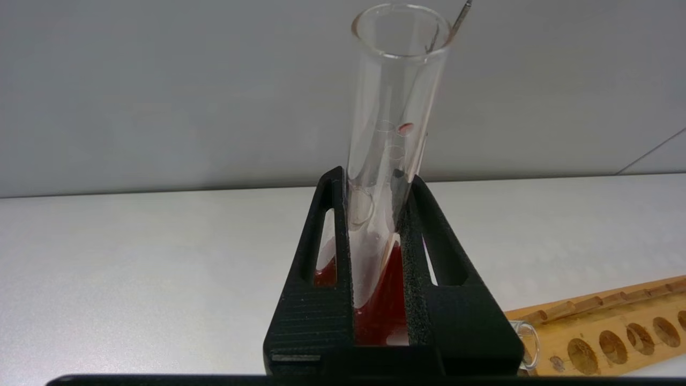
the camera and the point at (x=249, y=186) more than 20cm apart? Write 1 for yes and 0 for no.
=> 1
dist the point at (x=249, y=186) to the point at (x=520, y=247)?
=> 30.4cm
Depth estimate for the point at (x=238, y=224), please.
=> 32.3cm
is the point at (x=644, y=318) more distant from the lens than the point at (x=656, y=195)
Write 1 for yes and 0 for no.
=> 0
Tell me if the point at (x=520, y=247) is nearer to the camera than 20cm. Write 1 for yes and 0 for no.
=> 0
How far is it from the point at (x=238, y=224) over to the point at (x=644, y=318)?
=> 33.7cm
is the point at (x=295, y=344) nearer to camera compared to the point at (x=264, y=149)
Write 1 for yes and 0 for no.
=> 1
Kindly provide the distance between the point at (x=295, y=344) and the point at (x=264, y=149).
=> 25.8cm
